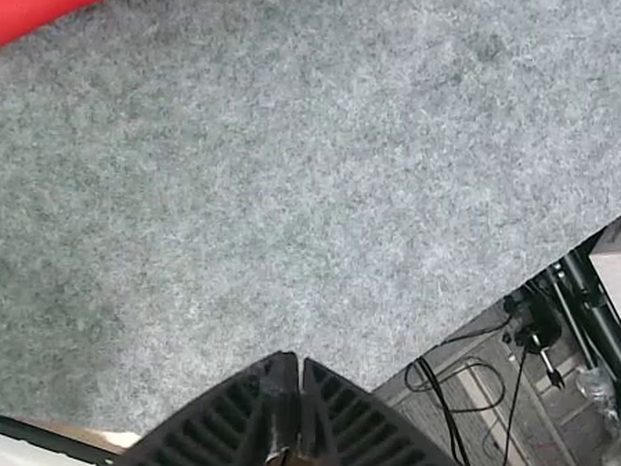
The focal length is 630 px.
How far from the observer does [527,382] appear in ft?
3.644

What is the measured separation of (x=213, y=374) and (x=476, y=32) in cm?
18.1

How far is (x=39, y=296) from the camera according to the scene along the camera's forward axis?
0.243 meters

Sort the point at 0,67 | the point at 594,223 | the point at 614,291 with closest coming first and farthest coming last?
the point at 0,67
the point at 594,223
the point at 614,291

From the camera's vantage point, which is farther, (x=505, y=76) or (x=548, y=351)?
(x=548, y=351)

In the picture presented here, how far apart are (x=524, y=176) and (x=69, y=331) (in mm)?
204

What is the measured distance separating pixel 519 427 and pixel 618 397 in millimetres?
182

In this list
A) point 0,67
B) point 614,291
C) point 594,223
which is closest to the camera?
point 0,67

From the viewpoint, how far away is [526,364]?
3.626 ft

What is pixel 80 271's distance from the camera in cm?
24.5

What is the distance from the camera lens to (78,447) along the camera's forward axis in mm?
252

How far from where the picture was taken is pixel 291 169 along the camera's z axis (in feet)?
0.847

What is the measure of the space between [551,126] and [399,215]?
80mm

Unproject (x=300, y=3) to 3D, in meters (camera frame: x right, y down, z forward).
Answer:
(-0.004, -0.089, 0.250)

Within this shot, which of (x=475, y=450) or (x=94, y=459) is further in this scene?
(x=475, y=450)

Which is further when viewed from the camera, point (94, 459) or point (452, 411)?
point (452, 411)

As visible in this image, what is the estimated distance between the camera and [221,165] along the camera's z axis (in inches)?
9.90

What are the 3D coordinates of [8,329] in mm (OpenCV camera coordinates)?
(-116, 37, 242)

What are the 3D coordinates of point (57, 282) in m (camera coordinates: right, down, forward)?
(-0.098, 0.019, 0.244)

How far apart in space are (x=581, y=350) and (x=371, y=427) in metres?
1.126

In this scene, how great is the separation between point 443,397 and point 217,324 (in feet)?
2.942

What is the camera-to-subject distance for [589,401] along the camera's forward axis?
1138mm

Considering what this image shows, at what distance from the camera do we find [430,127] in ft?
0.882
